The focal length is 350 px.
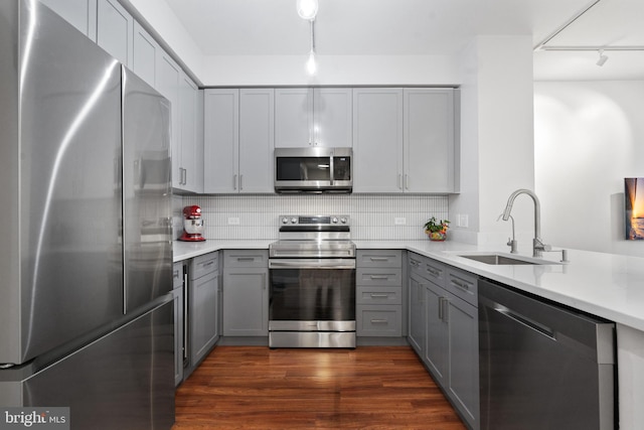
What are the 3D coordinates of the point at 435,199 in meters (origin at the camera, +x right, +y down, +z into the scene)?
(1.23, -0.16, 3.77)

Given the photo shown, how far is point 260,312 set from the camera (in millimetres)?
3150

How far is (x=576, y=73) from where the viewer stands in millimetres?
3594

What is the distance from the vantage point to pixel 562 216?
378 centimetres

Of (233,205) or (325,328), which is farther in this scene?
(233,205)

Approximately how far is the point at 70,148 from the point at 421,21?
2.73m

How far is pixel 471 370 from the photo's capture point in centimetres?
180

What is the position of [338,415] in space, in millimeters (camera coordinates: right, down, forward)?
(97, 1167, 2031)

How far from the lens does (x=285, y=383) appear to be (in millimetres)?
2432

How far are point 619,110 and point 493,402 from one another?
148 inches

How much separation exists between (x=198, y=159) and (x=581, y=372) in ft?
10.6

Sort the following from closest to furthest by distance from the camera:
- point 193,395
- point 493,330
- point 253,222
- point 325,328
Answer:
1. point 493,330
2. point 193,395
3. point 325,328
4. point 253,222

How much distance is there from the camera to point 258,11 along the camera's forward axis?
2.63 m

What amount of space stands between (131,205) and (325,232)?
2507 mm

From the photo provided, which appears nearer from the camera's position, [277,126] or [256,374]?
[256,374]

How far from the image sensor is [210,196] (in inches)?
149

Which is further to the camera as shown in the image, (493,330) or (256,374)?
(256,374)

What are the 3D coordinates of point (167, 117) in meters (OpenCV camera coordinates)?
(-0.74, -0.47, 1.67)

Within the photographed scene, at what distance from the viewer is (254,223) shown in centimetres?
379

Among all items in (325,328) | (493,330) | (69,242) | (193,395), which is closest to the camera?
(69,242)

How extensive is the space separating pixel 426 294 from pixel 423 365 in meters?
0.60

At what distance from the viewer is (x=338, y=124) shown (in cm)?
348

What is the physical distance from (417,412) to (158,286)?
163cm
